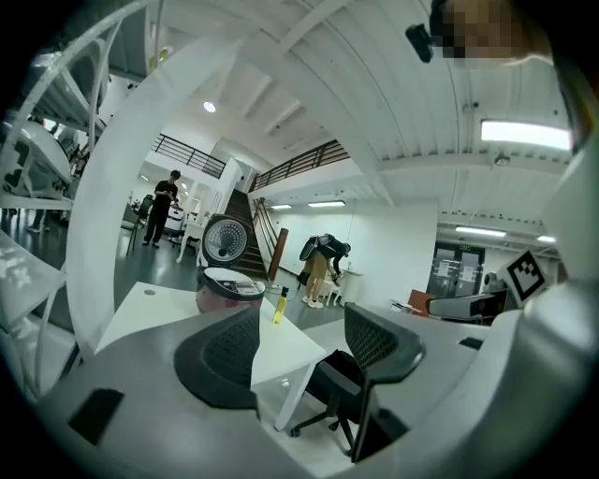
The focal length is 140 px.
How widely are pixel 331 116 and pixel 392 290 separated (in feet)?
10.089

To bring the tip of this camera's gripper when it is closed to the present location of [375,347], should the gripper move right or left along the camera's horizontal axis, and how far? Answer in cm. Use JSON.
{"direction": "right", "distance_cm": 2.9}

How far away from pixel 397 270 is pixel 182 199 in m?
7.025

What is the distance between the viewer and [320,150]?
3429mm

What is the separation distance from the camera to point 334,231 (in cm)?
379.9

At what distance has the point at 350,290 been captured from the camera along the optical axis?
2.699 meters

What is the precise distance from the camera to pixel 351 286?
271.2cm

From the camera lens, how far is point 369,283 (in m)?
2.827

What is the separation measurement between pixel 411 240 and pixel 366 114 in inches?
94.79

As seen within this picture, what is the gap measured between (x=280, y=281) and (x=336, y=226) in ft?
6.773

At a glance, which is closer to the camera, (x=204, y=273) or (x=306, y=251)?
(x=204, y=273)

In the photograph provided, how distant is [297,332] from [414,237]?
293.5 cm

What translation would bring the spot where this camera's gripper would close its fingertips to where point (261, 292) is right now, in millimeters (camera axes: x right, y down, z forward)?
(-174, 166, 414)

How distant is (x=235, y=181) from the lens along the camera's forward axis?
243.4 cm

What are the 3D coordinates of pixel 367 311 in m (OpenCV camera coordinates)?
(0.037, 0.043, 0.073)

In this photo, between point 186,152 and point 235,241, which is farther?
point 186,152

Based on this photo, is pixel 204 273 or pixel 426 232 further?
pixel 426 232

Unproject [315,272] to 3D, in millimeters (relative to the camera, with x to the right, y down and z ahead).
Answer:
(226, 656, 2529)

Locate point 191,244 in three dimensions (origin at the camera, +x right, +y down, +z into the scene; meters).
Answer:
(-2.936, 0.200, 3.124)

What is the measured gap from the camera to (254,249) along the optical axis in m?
3.685

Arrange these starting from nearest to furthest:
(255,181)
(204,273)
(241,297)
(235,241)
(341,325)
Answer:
1. (241,297)
2. (204,273)
3. (235,241)
4. (341,325)
5. (255,181)

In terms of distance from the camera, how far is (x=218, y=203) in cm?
258.6

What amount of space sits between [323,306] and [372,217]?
229.6 centimetres

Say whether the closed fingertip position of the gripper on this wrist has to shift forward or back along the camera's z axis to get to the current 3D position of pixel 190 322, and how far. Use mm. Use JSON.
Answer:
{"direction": "back", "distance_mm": 60}

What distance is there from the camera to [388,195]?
2.458 metres

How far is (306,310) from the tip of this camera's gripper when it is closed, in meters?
2.345

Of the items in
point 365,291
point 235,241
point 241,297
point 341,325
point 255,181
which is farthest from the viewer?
point 255,181
